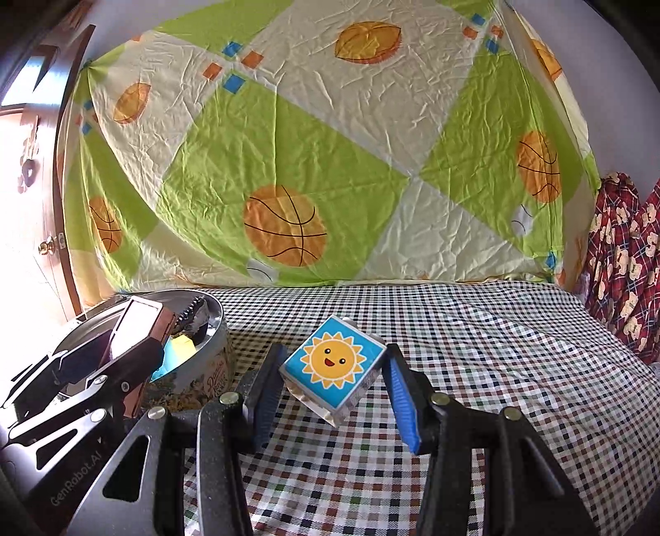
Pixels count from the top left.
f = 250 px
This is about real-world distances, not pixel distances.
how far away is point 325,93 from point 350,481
53.8 centimetres
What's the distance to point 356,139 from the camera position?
39.4 centimetres
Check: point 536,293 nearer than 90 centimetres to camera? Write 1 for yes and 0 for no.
1
